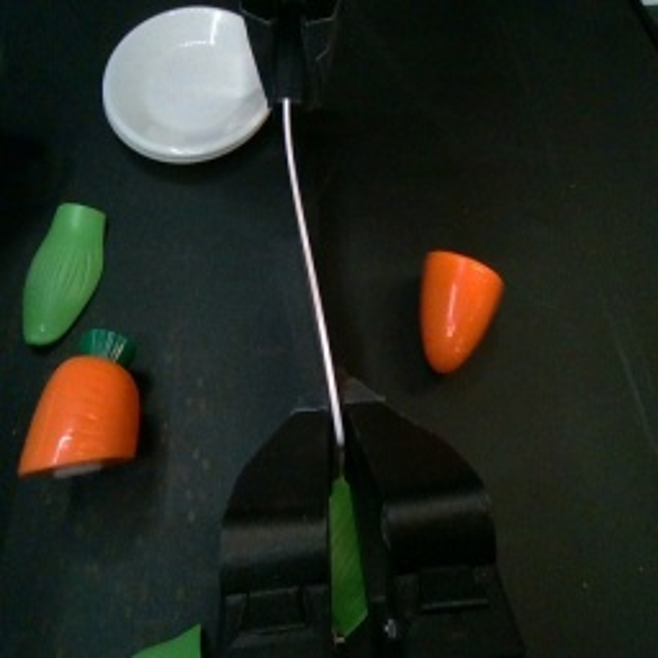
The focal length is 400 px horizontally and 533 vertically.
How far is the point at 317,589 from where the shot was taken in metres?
0.07

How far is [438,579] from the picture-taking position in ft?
0.24

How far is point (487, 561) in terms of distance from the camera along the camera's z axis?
0.07m

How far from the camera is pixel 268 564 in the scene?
7.0 centimetres

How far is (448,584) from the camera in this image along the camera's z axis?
7.2 cm

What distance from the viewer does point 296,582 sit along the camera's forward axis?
7.1 cm

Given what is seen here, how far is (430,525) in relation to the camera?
2.85 inches

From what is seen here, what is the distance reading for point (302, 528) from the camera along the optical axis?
0.235 ft
